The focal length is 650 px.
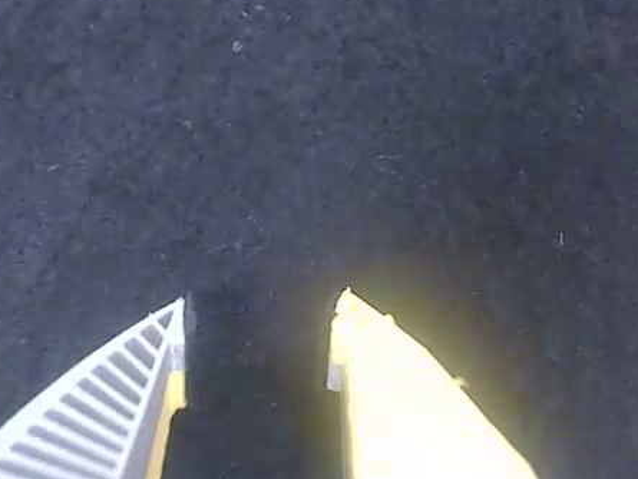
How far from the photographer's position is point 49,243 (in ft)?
0.39

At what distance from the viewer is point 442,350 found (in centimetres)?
14.1

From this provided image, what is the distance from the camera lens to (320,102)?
130 mm

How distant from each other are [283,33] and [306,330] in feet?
0.20

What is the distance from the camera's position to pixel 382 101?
13.3 centimetres

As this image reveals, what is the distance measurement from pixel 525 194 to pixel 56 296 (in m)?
0.10

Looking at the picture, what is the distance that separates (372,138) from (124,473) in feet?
0.26

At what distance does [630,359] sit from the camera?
0.502 ft

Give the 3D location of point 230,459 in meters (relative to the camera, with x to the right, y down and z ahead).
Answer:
(-0.018, 0.044, 0.131)

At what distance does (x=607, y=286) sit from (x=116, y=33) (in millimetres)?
116

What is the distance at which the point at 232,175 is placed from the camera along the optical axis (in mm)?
126

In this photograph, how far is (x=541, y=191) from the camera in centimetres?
14.4

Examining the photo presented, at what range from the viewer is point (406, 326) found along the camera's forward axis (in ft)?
0.46

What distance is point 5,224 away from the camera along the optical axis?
0.380ft

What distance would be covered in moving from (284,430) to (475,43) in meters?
0.09

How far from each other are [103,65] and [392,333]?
72 millimetres

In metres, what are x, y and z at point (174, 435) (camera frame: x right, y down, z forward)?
(-0.029, 0.039, 0.128)

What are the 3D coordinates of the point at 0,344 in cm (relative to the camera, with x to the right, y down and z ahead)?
(-5.9, 2.0, 11.7)
